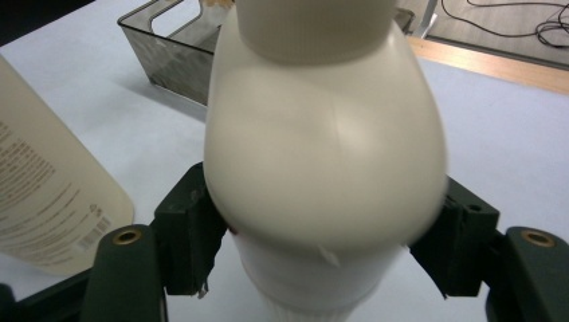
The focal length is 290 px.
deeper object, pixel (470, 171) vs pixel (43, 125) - Pixel (470, 171).
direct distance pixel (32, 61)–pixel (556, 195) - 61 cm.
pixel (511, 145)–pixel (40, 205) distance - 37 cm.
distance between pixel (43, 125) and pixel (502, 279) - 20 cm.
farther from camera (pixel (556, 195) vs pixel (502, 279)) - Pixel (556, 195).
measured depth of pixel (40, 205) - 16 cm.
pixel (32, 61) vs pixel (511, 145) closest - Pixel (511, 145).
